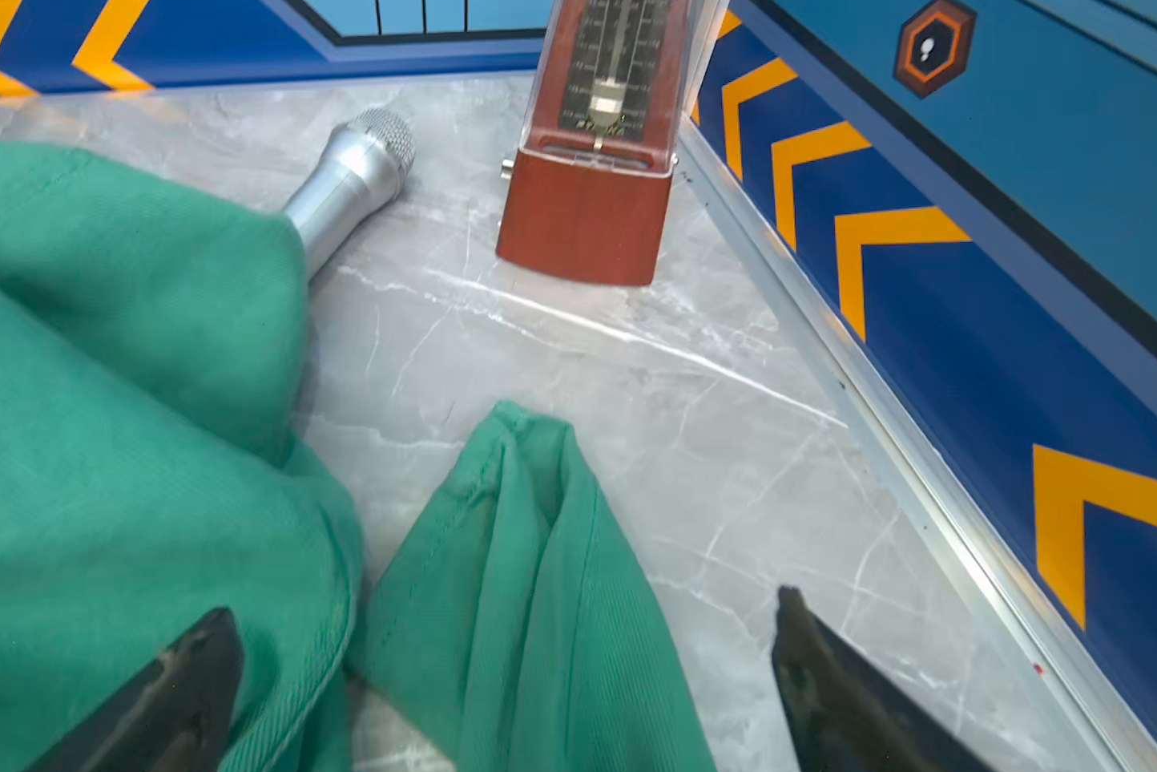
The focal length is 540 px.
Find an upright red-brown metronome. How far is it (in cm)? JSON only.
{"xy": [586, 216], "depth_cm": 28.8}
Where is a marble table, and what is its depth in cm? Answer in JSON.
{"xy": [629, 392], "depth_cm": 27.2}
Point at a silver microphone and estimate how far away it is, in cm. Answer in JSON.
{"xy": [350, 179], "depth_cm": 30.7}
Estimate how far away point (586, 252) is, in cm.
30.1
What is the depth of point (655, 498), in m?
0.240
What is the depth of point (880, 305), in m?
0.348
